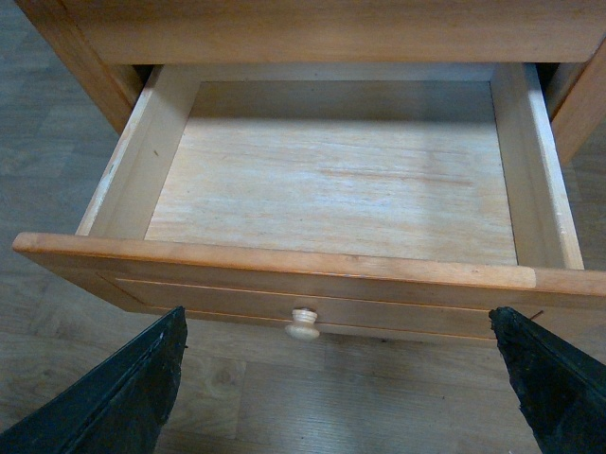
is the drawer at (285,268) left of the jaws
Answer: Yep
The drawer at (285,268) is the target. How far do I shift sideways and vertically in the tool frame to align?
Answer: 0.018 m to the left, 0.053 m down
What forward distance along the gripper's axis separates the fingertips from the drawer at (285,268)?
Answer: 0.097 m
